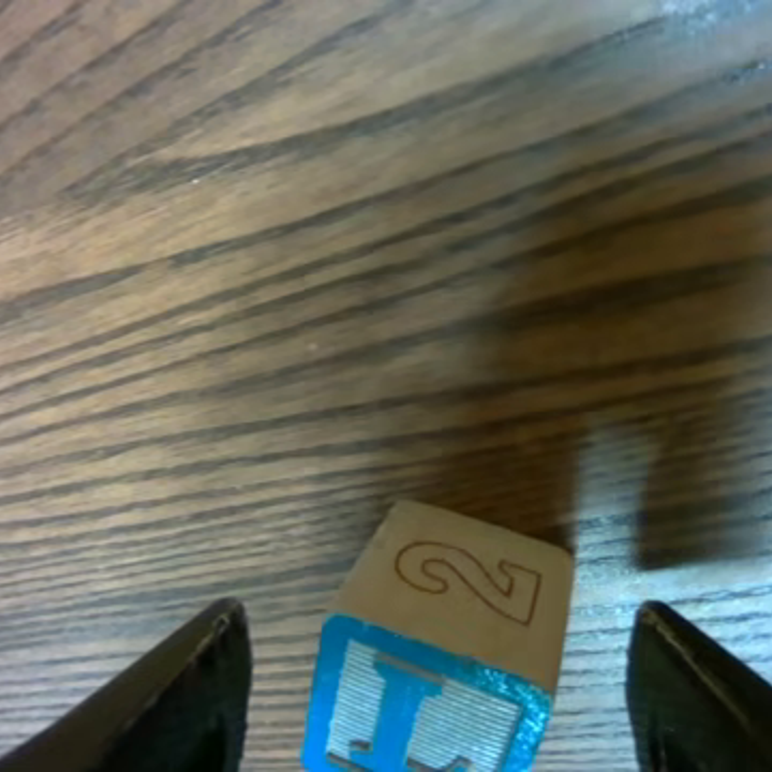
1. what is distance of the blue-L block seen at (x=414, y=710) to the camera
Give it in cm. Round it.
9 centimetres.
